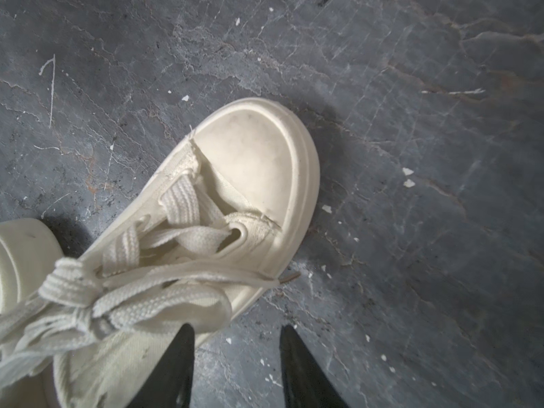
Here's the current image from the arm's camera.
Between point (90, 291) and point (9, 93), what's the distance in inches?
10.5 in.

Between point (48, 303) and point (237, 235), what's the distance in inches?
3.5 in.

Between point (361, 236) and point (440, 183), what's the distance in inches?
2.2 in.

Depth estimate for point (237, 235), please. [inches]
4.9 in.

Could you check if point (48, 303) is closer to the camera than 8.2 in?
Yes.

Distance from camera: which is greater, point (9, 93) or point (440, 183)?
Point (9, 93).

